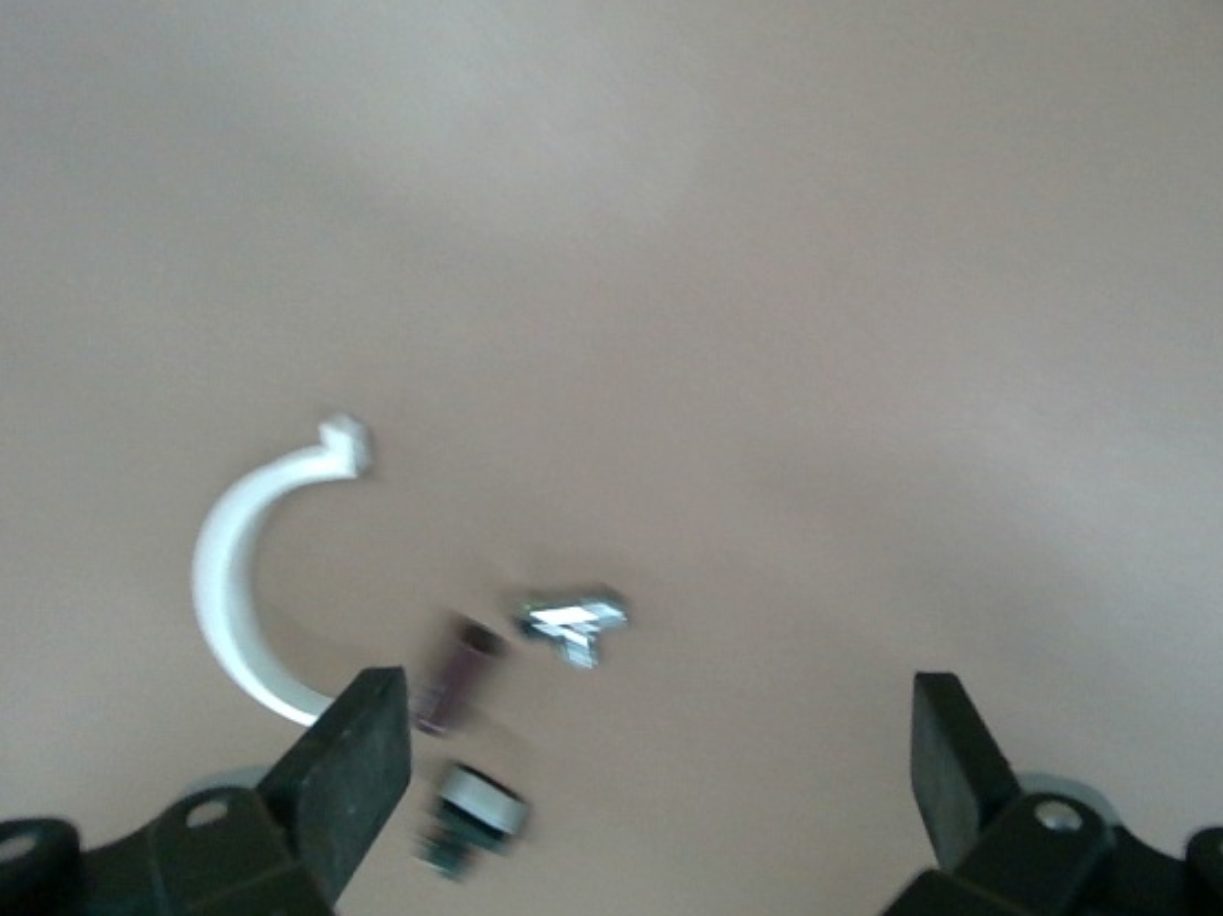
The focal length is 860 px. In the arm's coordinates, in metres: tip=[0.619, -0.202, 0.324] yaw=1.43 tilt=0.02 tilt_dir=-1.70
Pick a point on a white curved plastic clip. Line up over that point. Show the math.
White curved plastic clip: pixel (341, 458)
Spot straight below the gripper: (705, 454)
Gap right in the image ≈ -0.203 m
Gap up in the image ≈ 0.005 m
Image right, in the arm's axes = (cos(yaw), sin(yaw)) = (cos(1.43), sin(1.43)) = (0.140, 0.990)
Image up, in the arm's axes = (-sin(yaw), cos(yaw)) = (-0.990, 0.140)
Move = gap right * image right + gap up * image up = -0.203 * (0.140, 0.990) + 0.005 * (-0.990, 0.140) = (-0.033, -0.200) m
Goal = tip + move = (0.619, -0.202) + (-0.033, -0.200) = (0.586, -0.402) m
Distance to move = sqrt((-0.033)^2 + (-0.200)^2) = 0.203 m
Lined up already (within 0.02 m)? 0.203 >= 0.02, so no
